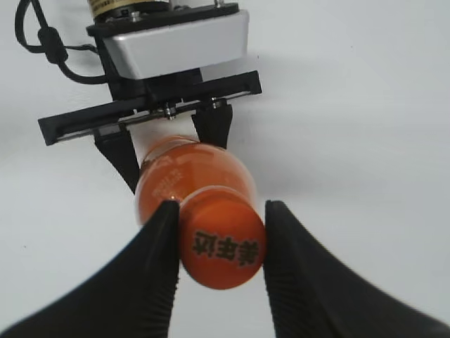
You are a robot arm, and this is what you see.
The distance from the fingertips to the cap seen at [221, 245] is 1.4 centimetres.
